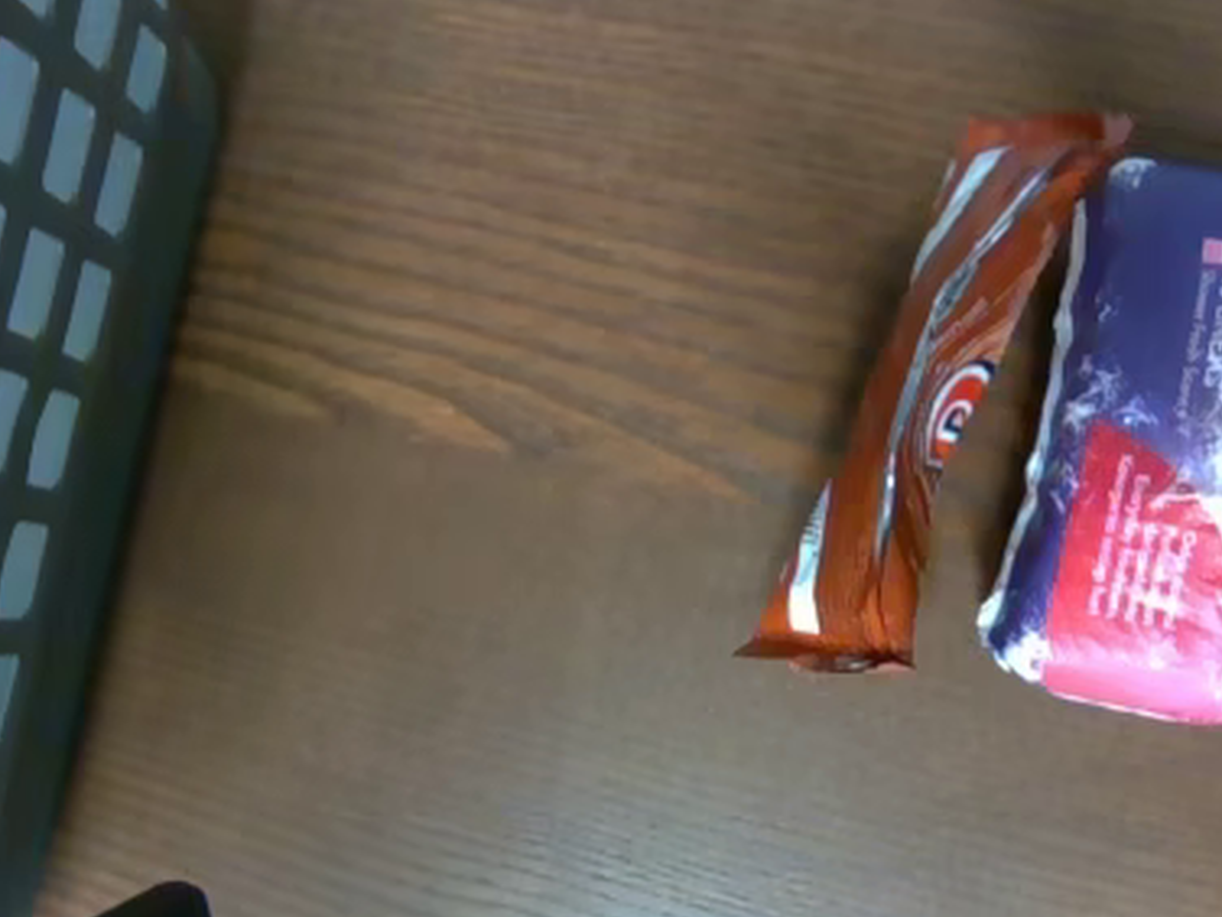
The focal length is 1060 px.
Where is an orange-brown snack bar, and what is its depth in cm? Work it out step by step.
Location: (934, 395)
Opposite edges: (819, 670), (1059, 115)
Apparent span = √((1059 - 819)² + (670 - 115)²) = 605 px
Actual span ≈ 17.3 cm
Distance from the camera = focal length × actual span / apparent span = 1060 × 17.3 / 605 = 30.3 cm
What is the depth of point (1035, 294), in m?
0.311
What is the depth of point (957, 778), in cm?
30.3
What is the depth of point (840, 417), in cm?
31.7
